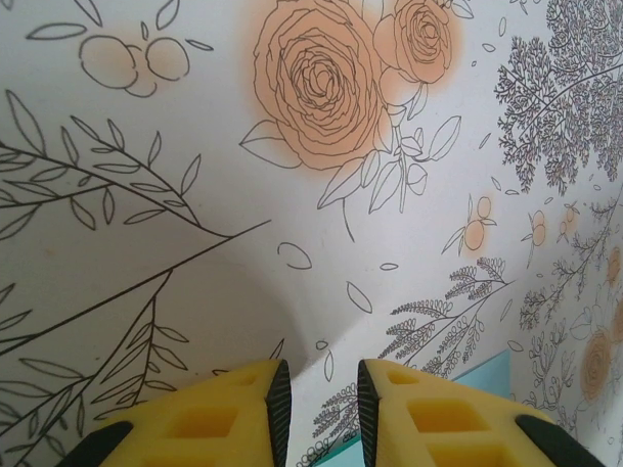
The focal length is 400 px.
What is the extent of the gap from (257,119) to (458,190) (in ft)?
0.250

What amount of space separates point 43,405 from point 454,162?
4.85 inches

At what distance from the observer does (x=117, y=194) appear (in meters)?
0.073

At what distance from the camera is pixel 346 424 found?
11.0 cm

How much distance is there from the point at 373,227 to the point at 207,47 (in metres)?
0.061

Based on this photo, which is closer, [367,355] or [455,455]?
[455,455]

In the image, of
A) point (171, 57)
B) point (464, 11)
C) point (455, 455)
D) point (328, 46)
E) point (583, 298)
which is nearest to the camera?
point (455, 455)

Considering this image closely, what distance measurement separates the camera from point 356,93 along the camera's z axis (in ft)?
0.340

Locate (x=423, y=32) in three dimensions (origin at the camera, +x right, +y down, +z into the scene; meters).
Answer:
(0.033, -0.060, 0.117)

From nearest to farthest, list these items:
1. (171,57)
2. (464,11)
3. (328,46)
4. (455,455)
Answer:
1. (455,455)
2. (171,57)
3. (328,46)
4. (464,11)

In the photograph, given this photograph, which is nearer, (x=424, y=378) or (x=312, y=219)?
(x=424, y=378)

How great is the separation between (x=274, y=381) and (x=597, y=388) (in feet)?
0.728

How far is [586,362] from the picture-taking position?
206 millimetres

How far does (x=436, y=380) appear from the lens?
0.250 feet

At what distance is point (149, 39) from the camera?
7.4 centimetres

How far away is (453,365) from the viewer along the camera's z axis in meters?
0.137

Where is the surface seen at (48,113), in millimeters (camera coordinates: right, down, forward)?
(-44, -20, 66)

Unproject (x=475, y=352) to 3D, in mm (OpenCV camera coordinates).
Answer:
(60, 43, 144)

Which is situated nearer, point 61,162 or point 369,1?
point 61,162

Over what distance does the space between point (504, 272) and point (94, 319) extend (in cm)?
13.9

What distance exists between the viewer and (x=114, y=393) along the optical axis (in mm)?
75

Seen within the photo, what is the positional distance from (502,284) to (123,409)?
0.134 m

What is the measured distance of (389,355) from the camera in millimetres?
118
